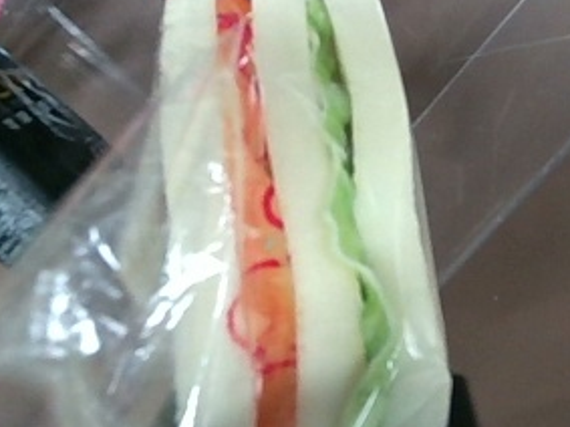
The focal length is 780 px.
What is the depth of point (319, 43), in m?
0.17
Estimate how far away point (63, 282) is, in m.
0.15
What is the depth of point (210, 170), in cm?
14.6
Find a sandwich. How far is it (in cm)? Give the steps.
Pixel: (299, 276)
Endpoints: (171, 298), (435, 289)
Apparent span = √((435 − 171)² + (298 − 289)²) = 264 px
Actual span ≈ 4.7 cm
Distance from the camera = focal length × actual span ÷ apparent span = 780 × 4.7 ÷ 264 = 13.9 cm
